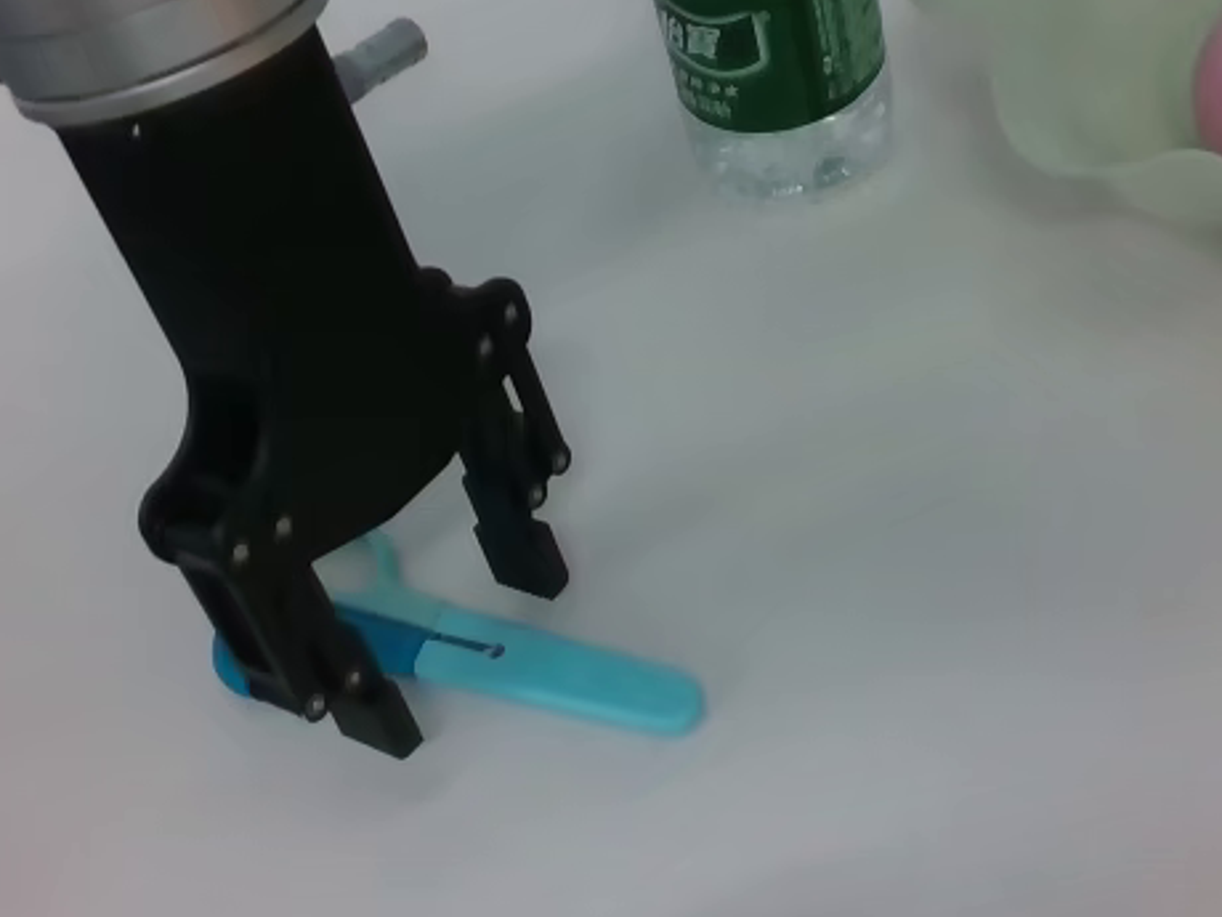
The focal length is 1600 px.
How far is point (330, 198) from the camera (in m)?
0.273
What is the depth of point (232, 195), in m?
0.260
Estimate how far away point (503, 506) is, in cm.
35.4
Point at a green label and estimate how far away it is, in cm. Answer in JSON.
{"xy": [777, 43], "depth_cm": 40.8}
